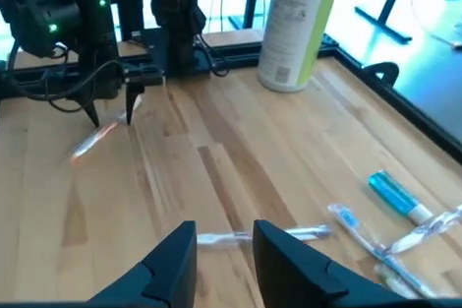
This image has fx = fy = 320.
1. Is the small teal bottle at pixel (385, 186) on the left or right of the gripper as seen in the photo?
Should be right.
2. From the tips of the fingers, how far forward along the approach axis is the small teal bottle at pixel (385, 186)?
It's 33.0 centimeters.
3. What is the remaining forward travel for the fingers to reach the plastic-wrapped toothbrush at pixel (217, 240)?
The plastic-wrapped toothbrush at pixel (217, 240) is 25.4 centimeters ahead.
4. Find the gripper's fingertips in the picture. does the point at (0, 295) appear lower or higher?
The point at (0, 295) is lower in the picture.
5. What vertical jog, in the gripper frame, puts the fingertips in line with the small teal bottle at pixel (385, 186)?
In the gripper's frame, the vertical correction needed to align with the small teal bottle at pixel (385, 186) is 11.9 centimeters down.
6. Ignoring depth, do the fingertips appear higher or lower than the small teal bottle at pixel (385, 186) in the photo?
The fingertips are lower in the photo.
